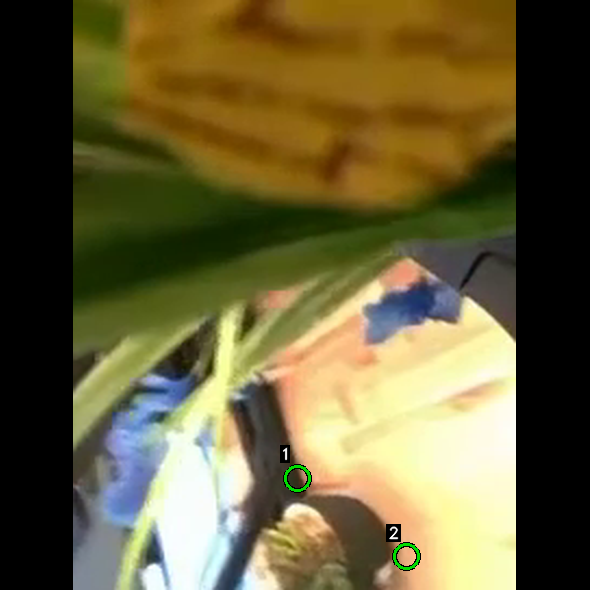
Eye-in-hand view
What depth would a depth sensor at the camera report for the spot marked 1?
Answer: 73.3 cm.
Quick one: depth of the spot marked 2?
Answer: 60.3 cm.
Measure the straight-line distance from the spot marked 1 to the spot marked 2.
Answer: 16.1 cm.
